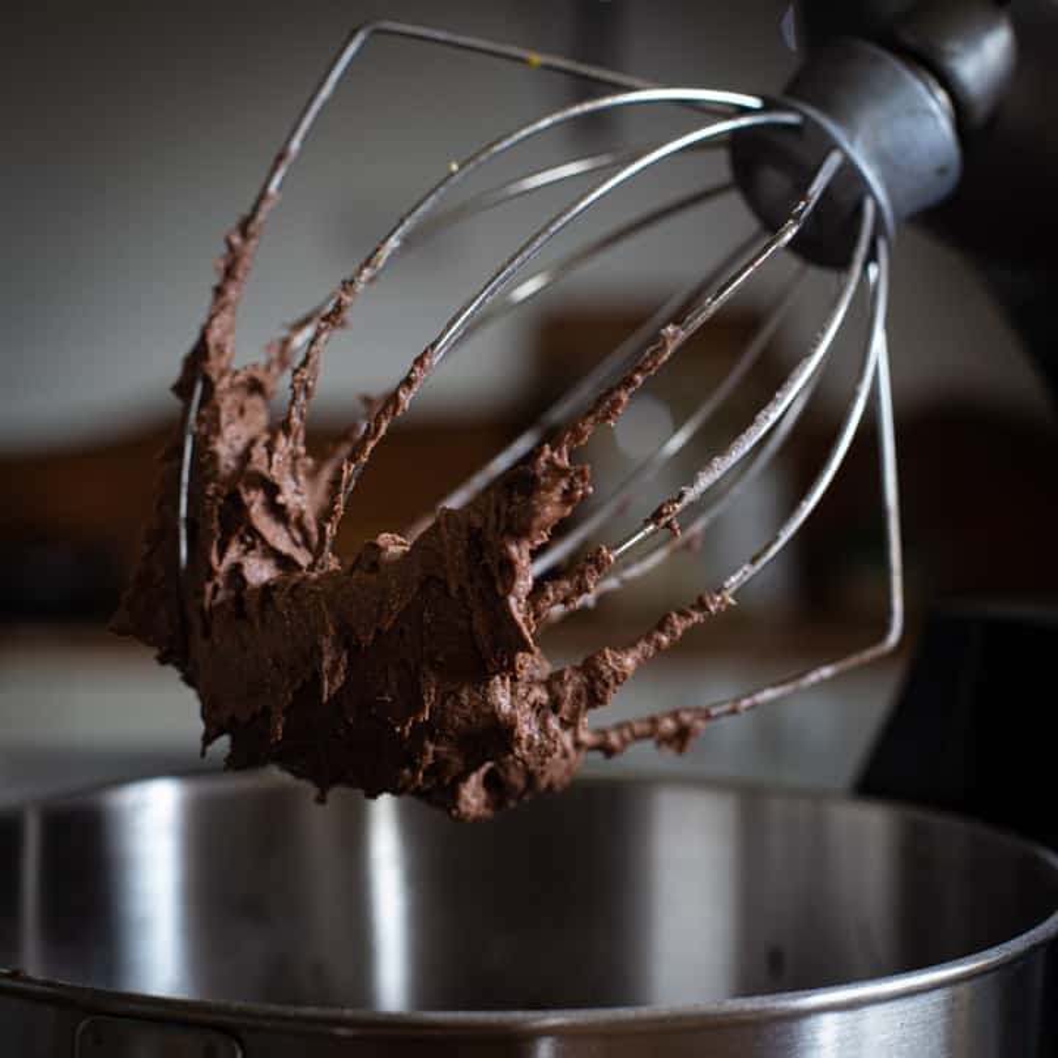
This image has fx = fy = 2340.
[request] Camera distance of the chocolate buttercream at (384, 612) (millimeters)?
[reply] 371 mm
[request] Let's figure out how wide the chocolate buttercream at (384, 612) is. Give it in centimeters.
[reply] 10.0 cm
